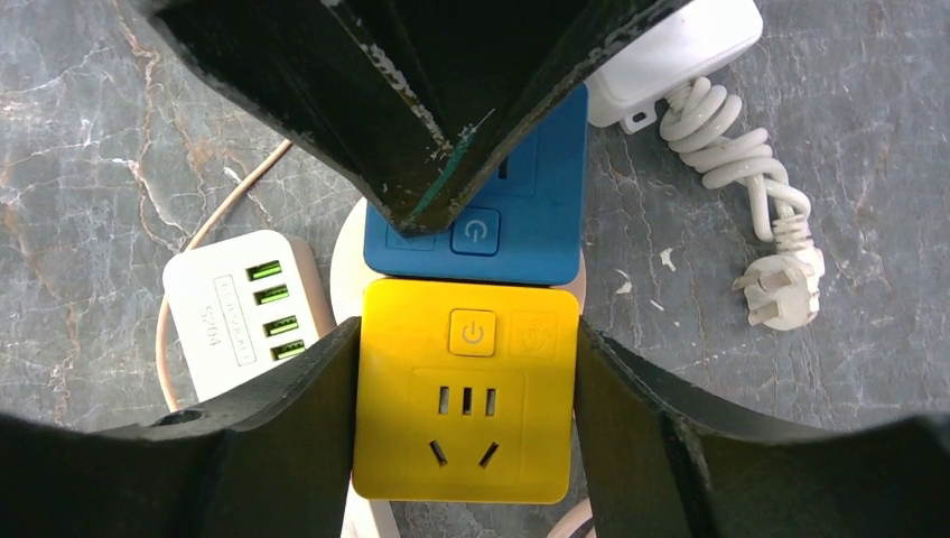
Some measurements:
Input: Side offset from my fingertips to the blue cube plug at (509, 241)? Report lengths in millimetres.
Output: 11 millimetres right
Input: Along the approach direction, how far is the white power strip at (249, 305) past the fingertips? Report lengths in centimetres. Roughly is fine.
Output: approximately 2 centimetres
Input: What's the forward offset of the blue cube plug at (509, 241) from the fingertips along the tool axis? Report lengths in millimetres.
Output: approximately 7 millimetres
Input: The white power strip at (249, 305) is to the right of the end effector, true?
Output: no
